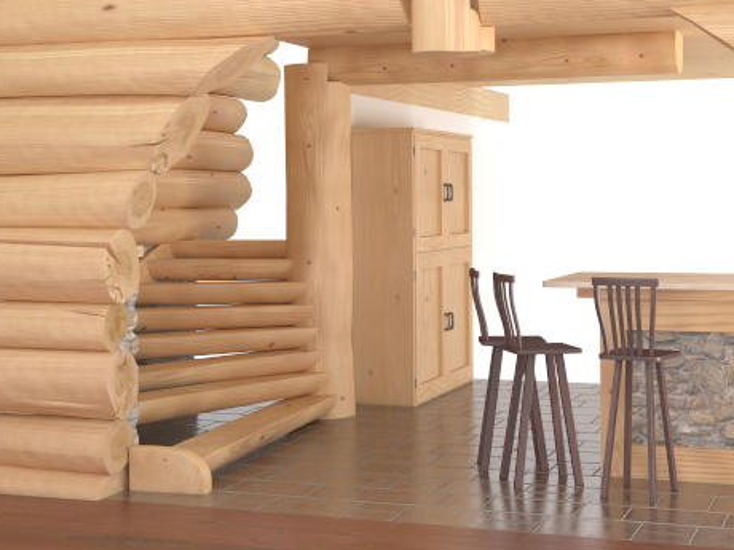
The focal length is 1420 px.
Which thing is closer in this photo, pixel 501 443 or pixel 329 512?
pixel 329 512

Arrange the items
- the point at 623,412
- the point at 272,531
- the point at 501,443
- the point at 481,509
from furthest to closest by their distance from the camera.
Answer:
the point at 501,443 > the point at 623,412 > the point at 481,509 > the point at 272,531

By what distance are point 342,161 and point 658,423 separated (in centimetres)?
376

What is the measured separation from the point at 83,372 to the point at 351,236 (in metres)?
3.75

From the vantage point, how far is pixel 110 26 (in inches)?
331

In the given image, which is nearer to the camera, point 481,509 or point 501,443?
point 481,509

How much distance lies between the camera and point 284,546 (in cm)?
741

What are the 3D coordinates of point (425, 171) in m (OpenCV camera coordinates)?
(0.52, -0.92, 12.54)

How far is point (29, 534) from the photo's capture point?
7.67 metres

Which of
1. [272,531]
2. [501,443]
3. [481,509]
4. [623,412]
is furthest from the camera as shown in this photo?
[501,443]

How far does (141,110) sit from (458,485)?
120 inches

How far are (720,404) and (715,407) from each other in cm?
4

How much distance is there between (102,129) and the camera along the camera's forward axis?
8.51 meters

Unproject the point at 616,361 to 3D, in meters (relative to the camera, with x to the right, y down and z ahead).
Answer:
(1.50, 0.51, 8.56)

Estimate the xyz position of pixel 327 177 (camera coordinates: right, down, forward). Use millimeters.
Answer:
(-320, -796, 11530)

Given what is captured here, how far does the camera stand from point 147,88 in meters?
8.40

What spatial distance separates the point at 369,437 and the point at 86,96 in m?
3.54

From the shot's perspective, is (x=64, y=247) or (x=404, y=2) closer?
(x=404, y=2)

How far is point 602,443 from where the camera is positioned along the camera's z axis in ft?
30.1

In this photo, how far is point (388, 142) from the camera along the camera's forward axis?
1220 centimetres

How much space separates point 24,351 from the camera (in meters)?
8.75

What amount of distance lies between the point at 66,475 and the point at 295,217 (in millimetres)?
3603

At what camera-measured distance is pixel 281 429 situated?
1030 cm
